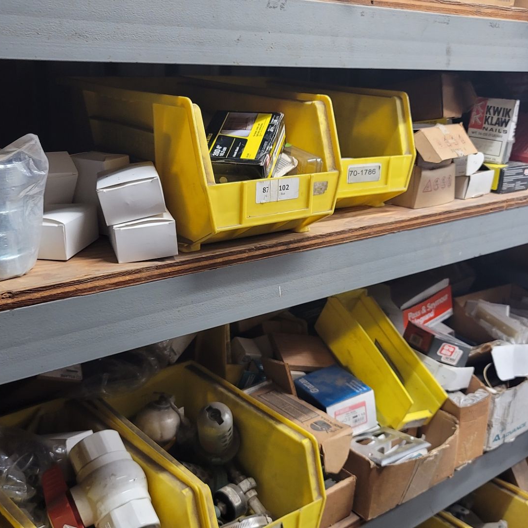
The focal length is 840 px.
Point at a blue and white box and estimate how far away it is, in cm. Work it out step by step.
Pixel: (340, 397)
Opposite edges: (301, 376), (378, 422)
Size in the image = sqrt((378 - 301)^2 + (422 - 376)^2) = 90 px
Real size: about 13.9 cm
Depth = focal length * real size / size in the image = 840 * 13.9 / 90 = 129.7 cm
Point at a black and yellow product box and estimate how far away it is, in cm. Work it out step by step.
Pixel: (245, 144)
Opposite edges: (210, 161), (284, 125)
Size in the image = sqrt((284 - 210)^2 + (161 - 125)^2) = 82 px
Real size: about 9.3 cm
Depth = focal length * real size / size in the image = 840 * 9.3 / 82 = 95.3 cm
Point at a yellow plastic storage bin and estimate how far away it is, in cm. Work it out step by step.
Pixel: (188, 153)
Opposite edges: (73, 82), (332, 201)
Size in the image = sqrt((332 - 73)^2 + (201 - 82)^2) = 285 px
Real size: about 32.9 cm
Depth = focal length * real size / size in the image = 840 * 32.9 / 285 = 97.0 cm
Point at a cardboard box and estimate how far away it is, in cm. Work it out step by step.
Pixel: (404, 473)
Opposite edges: (353, 505), (456, 434)
Size in the image = sqrt((456 - 353)^2 + (505 - 434)^2) = 125 px
Real size: about 17.8 cm
Depth = focal length * real size / size in the image = 840 * 17.8 / 125 = 119.6 cm
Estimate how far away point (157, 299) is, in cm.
90.5
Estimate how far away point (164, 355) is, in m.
1.28
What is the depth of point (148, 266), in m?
0.90
